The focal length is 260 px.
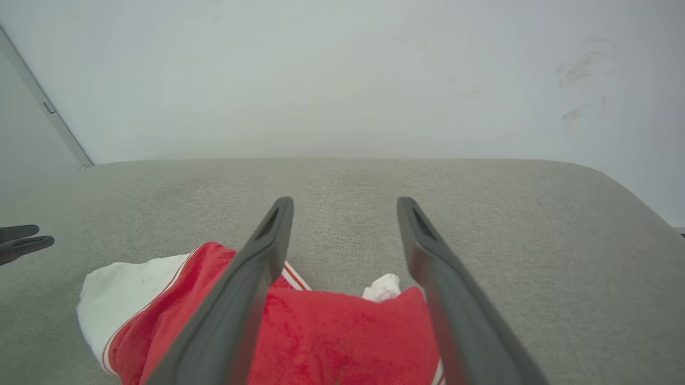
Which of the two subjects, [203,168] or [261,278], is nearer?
[261,278]

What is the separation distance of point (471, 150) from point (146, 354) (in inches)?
25.95

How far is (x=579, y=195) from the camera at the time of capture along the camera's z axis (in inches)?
13.66

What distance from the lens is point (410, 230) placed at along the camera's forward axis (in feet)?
0.291

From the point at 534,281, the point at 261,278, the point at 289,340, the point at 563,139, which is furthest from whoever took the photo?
the point at 563,139

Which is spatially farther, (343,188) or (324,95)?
(324,95)

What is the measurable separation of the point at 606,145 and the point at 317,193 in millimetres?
647

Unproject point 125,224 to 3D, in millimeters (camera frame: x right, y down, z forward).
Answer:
(-307, 51, 364)

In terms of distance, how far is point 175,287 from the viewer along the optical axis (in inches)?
9.37

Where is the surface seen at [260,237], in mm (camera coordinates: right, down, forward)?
(-26, 16, 86)

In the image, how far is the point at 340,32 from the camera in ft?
1.723

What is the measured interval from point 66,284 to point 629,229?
0.662m

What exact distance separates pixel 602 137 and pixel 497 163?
12.74 inches

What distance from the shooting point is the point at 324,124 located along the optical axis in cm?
64.2

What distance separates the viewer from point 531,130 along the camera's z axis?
562mm

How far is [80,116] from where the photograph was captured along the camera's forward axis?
76.9cm

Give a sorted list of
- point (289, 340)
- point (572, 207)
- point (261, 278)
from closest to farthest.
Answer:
1. point (261, 278)
2. point (289, 340)
3. point (572, 207)

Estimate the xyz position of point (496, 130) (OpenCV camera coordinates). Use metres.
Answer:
(0.349, -0.131, 0.577)

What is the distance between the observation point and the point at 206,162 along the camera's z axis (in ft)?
1.741

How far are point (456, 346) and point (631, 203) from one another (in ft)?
1.508

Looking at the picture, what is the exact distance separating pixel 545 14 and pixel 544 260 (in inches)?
18.01

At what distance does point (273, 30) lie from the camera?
1.788 ft

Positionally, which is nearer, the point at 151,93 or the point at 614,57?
the point at 614,57
